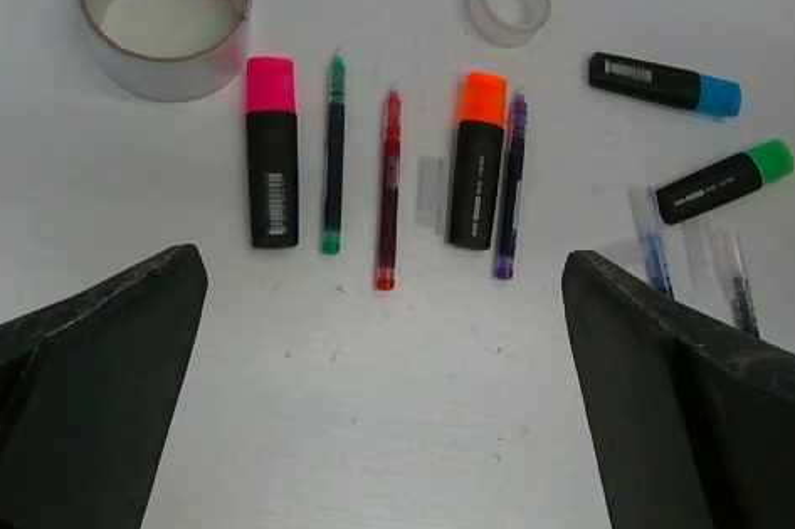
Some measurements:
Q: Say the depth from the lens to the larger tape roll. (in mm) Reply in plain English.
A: The larger tape roll sits about 372 mm away.
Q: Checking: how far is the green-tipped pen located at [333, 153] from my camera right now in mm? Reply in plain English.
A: I'd say 365 mm.
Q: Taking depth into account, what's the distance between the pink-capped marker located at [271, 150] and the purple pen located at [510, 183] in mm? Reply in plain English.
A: Close to 138 mm.
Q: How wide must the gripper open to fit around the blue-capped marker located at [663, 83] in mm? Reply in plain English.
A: Maybe 26 mm.
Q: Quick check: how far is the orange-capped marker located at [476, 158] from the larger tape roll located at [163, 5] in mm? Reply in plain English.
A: About 197 mm apart.
